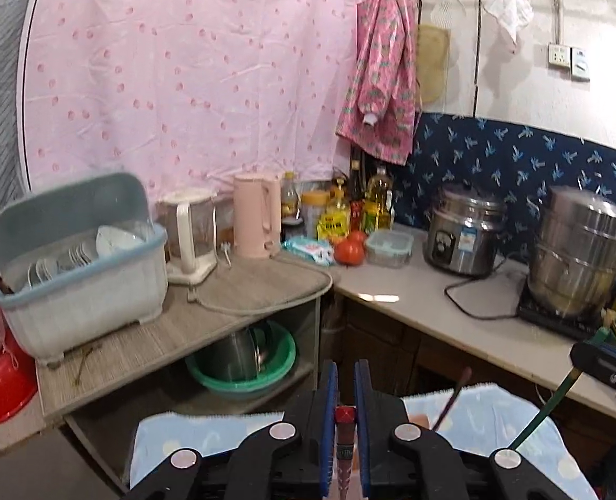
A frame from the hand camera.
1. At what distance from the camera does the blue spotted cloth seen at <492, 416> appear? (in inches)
17.3
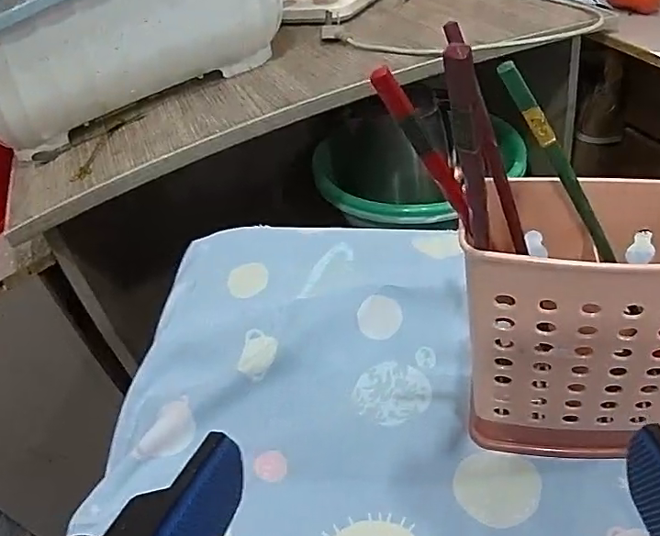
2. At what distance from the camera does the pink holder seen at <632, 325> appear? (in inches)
8.7
